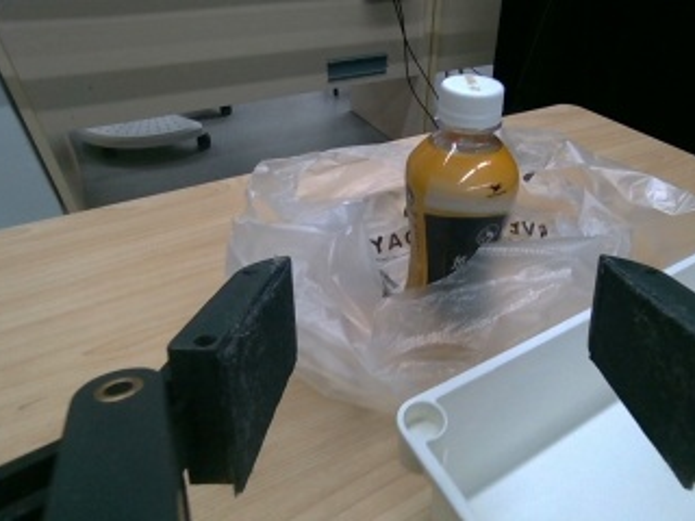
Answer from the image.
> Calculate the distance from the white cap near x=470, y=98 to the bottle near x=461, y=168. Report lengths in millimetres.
31 mm.
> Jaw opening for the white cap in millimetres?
28 mm.
